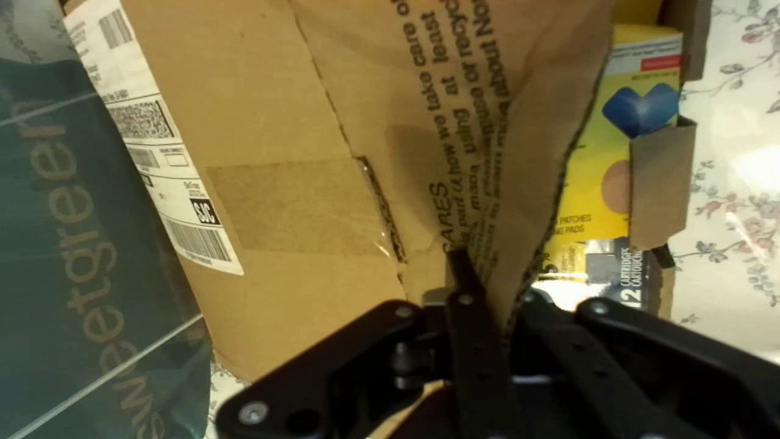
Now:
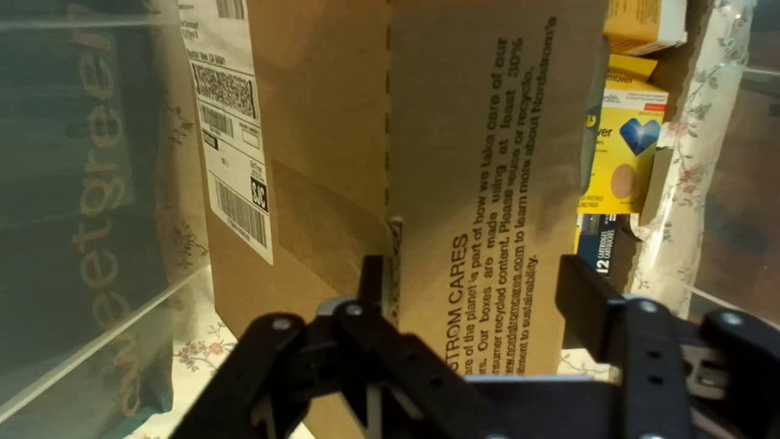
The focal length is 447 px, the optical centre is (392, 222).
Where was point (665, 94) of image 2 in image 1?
[677, 37]
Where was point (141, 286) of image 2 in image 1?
[155, 329]
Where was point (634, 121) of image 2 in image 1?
[626, 91]
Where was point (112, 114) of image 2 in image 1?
[77, 190]
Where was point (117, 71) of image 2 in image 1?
[78, 148]
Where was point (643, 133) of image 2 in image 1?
[647, 108]
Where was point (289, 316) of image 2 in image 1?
on the gripper
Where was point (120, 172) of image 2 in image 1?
[104, 237]
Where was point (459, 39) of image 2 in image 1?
out of view
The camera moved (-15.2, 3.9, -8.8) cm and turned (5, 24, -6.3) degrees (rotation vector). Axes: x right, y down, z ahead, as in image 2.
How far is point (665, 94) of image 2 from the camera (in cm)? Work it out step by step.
Match in image 1: (677, 37)
Lens distortion: small
Without the rotation = (677, 37) rotated by (-5, -24, 6.3) degrees = (468, 123)
Shift in x = 468 − 665 = -197 px
Pixels from centre = 468 − 392 = 76 px
Depth = (focal length × move right − pixels from centre × move ahead) ÷ shift = (447 × (-15.2) − 76 × (-8.8)) ÷ (-197) = (-6794.4 − (-668.8)) ÷ (-197) = -6125.6 ÷ (-197) = 31.1 cm
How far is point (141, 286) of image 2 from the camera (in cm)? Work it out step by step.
Match in image 1: (155, 329)
Lens distortion: small
Without the rotation = (155, 329) rotated by (-5, -24, 6.3) degrees = (-215, 377)
Shift in x = -215 − 141 = -356 px
Pixels from centre = -215 − 392 = -607 px
Depth = (focal length × move right − pixels from centre × move ahead) ÷ shift = (447 × (-15.2) − (-607) × (-8.8)) ÷ (-356) = (-6794.4 − 5341.6) ÷ (-356) = -12136 ÷ (-356) = 34.1 cm
